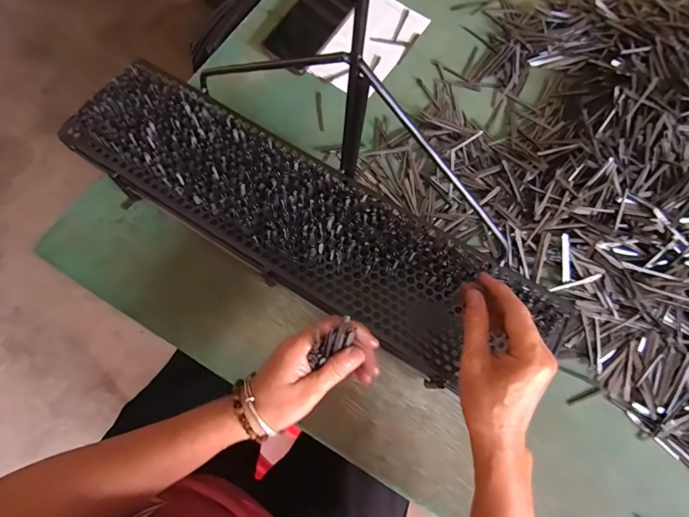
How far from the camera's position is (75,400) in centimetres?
102.9

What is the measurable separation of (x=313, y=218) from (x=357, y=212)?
50 millimetres

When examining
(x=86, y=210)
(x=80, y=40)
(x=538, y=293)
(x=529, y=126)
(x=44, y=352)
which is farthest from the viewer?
(x=80, y=40)

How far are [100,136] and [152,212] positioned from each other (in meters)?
0.101

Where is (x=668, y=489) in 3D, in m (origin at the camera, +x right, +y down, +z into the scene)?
(0.360, 0.257, 0.421)

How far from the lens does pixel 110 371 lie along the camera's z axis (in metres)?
1.045

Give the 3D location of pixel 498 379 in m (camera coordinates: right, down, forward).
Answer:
(0.116, 0.092, 0.286)

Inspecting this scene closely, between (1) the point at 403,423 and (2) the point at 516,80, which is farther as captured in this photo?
(2) the point at 516,80

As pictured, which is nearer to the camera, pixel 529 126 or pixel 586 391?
pixel 586 391

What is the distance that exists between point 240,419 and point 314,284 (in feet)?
0.497

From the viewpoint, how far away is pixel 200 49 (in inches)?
22.51

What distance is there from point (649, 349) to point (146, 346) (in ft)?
3.652

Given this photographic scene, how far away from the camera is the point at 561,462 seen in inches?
16.69

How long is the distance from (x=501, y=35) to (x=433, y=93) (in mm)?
160

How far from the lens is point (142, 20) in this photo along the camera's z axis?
1.470 meters

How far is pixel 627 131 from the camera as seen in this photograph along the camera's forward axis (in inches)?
19.57

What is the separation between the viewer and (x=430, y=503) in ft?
1.339

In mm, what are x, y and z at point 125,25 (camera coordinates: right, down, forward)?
(-841, -892, 1452)

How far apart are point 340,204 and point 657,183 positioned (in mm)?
404

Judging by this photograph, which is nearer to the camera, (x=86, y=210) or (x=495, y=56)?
(x=86, y=210)

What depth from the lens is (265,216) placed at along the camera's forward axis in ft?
1.364

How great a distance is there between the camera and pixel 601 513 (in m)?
0.411

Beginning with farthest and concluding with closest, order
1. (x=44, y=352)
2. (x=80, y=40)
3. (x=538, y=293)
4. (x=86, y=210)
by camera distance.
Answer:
(x=80, y=40)
(x=44, y=352)
(x=86, y=210)
(x=538, y=293)
